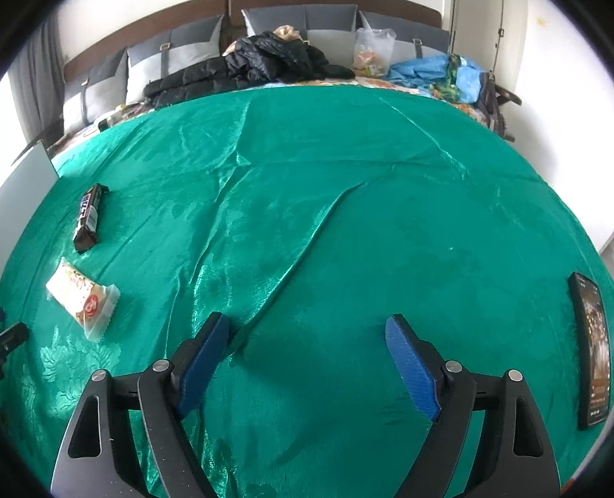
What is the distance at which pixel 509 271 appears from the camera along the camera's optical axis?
0.14 m

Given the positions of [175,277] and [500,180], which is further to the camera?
[500,180]

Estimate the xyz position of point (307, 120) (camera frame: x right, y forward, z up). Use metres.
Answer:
(0.001, 0.291, 0.174)

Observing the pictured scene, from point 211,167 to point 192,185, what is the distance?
31mm

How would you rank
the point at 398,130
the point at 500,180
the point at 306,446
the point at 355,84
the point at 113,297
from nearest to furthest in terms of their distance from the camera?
the point at 306,446
the point at 113,297
the point at 500,180
the point at 398,130
the point at 355,84

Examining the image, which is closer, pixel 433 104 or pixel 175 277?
pixel 175 277

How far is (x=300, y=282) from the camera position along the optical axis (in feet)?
0.45

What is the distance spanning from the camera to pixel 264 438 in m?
0.08

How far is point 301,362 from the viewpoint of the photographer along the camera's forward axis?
10.7 cm

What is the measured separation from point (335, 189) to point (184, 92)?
2.832 ft

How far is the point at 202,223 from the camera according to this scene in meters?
0.17

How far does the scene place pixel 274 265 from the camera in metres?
0.14

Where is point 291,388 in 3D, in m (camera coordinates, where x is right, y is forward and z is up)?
(-0.007, 0.099, -0.065)

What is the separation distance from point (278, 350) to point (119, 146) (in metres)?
0.43

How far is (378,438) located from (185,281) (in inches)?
5.45

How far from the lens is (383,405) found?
0.302 feet

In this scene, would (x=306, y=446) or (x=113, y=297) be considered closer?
(x=306, y=446)

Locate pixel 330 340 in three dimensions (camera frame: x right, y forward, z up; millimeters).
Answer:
(12, 114, -46)

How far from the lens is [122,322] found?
11.4 centimetres

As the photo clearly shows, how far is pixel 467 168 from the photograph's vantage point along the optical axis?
0.23 m

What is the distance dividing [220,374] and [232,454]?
4.2 centimetres

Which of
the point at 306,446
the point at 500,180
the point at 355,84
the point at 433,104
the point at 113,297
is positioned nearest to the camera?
the point at 306,446

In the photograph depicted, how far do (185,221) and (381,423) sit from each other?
18.4cm
